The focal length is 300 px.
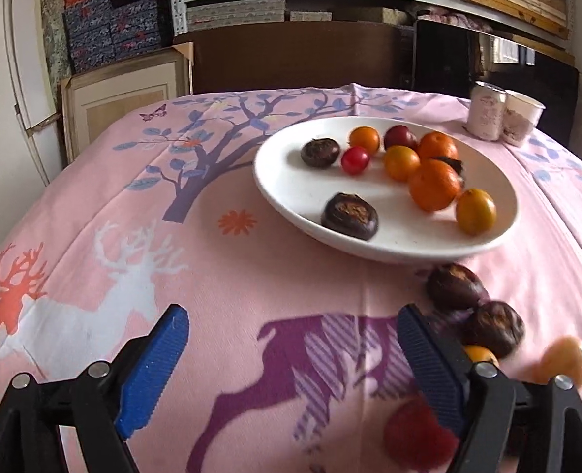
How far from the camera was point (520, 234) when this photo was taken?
23.2 cm

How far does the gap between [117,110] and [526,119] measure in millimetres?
1318

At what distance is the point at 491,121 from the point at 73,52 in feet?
5.32

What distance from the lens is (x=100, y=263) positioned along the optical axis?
0.21 meters

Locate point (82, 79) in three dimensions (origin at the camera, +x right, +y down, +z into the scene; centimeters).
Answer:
(-89.5, -66.5, 93.9)

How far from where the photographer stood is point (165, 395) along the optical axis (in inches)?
5.60

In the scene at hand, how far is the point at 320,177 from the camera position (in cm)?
29.5

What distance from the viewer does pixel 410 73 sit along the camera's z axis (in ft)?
3.30

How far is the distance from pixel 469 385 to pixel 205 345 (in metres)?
0.15

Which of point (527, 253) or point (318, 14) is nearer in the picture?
point (527, 253)

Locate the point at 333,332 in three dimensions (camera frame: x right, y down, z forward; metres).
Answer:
(0.026, 0.058, 0.175)

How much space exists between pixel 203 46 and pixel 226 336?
3.808ft

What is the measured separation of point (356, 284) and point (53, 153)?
146.7 cm

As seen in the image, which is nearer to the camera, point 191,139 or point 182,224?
point 182,224

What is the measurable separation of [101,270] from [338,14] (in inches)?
51.16

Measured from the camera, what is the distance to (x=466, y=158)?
0.975 ft

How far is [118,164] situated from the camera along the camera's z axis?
0.35 m

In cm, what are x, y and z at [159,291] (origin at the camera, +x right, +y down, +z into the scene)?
(-9.4, 3.9, 19.9)

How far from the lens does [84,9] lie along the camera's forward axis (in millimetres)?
832

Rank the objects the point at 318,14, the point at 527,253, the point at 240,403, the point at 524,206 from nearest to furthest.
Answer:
the point at 240,403 → the point at 527,253 → the point at 524,206 → the point at 318,14

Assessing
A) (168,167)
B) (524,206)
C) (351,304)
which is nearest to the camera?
(351,304)

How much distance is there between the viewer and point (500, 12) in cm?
78.8

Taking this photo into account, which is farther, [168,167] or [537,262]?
[168,167]
